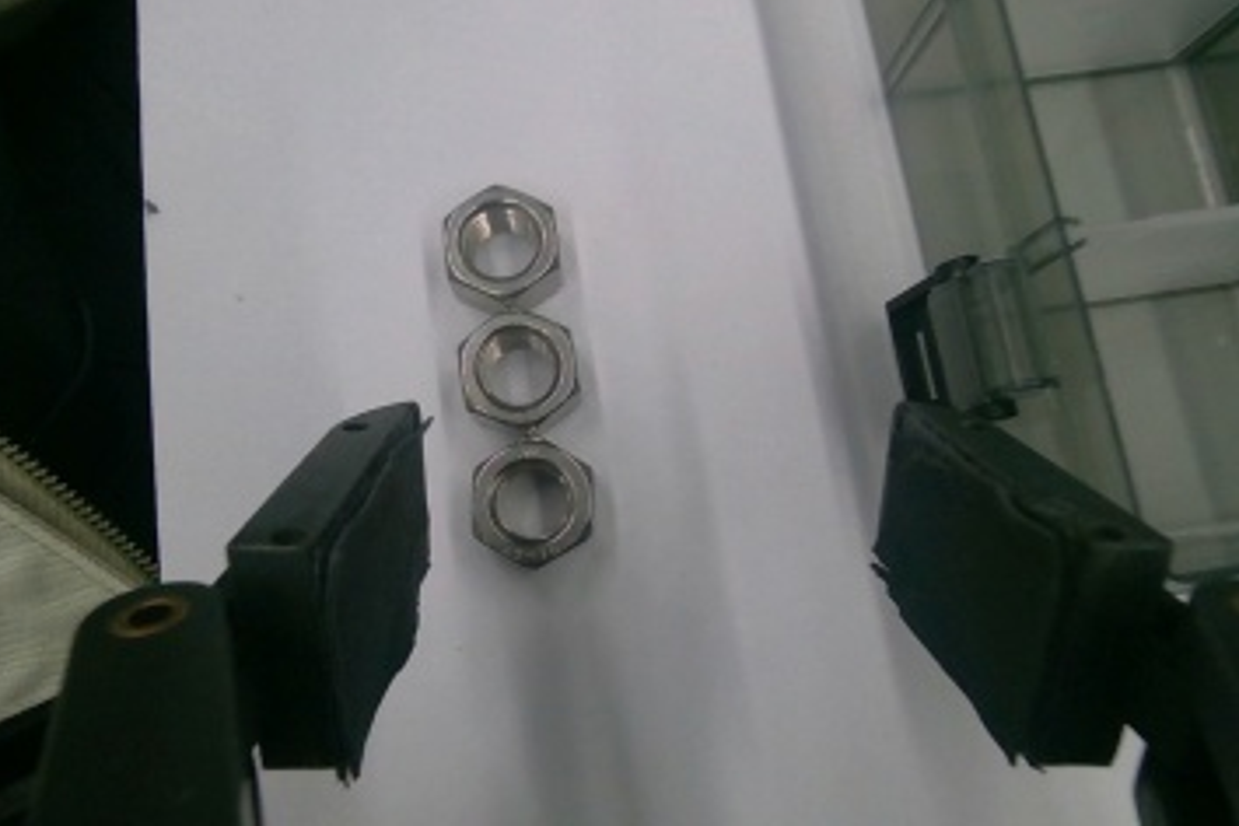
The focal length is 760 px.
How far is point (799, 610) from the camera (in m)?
0.139
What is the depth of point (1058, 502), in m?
0.071
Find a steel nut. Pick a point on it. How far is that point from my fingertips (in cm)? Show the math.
Where the fingertips would meet: pixel (646, 450), depth ≈ 11.2 cm
Steel nut: pixel (502, 250), depth ≈ 14.9 cm
Ahead = object depth − fingertip depth = 14.9 − 11.2 = 3.7 cm
Right of the fingertips ≈ -2.5 cm
Down from the fingertips ≈ -3.7 cm
Distance = √(ahead² + right² + down²) = √(3.7² + (-2.5)² + (-3.7)²) = 5.8 cm
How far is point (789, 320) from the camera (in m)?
0.149
